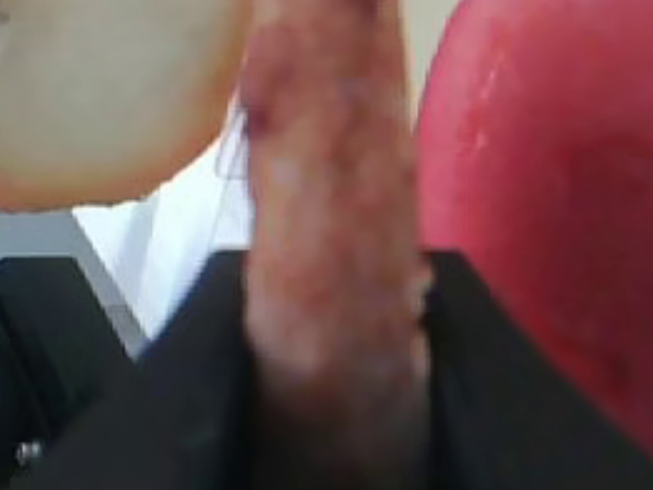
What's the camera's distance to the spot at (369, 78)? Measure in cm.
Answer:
10 cm.
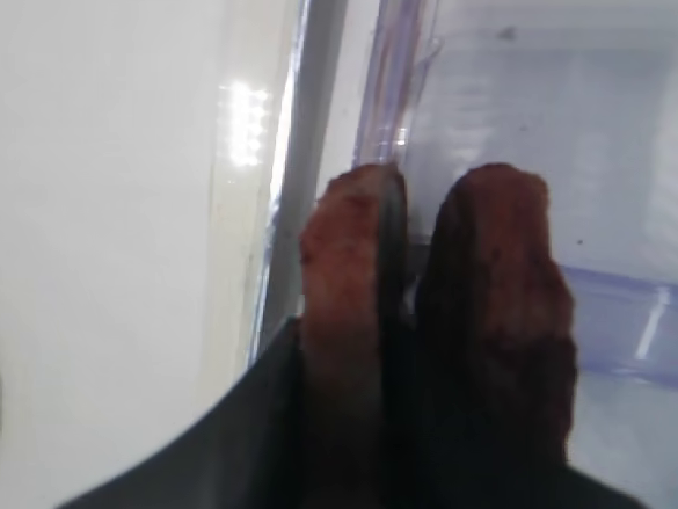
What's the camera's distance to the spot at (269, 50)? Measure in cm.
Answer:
17 cm.
